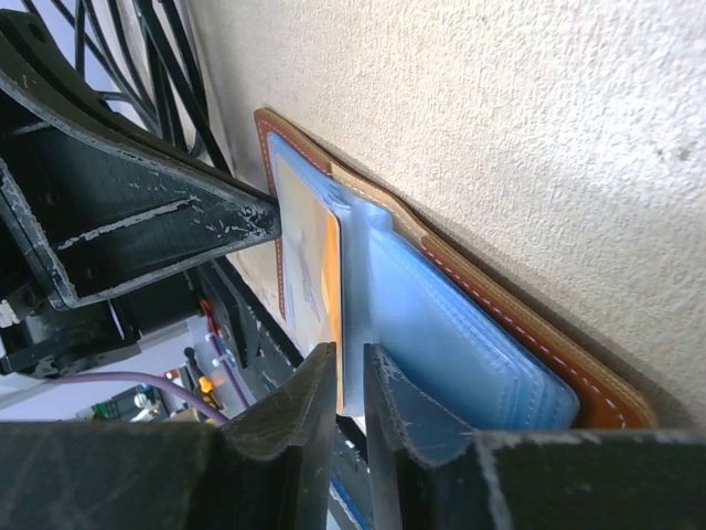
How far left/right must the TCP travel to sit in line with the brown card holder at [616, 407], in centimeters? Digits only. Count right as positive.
4.6
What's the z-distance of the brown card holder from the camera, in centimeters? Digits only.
8.0
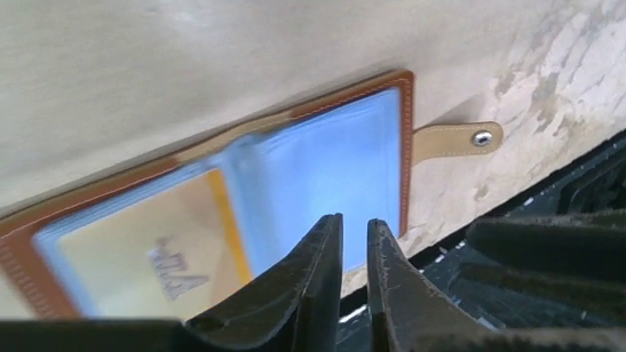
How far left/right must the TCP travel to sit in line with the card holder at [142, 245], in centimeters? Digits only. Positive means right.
-7.4
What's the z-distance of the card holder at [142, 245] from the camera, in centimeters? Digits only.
16.9
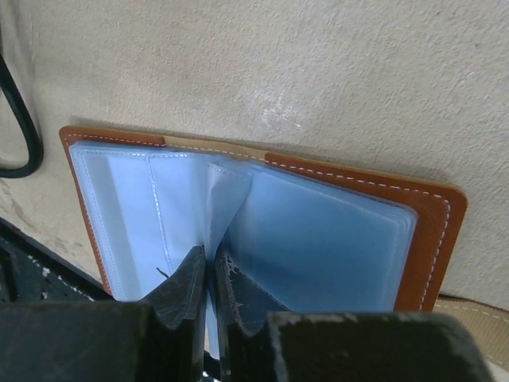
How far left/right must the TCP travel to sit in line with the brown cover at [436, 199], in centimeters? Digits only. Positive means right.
6.3
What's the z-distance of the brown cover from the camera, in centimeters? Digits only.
9.6
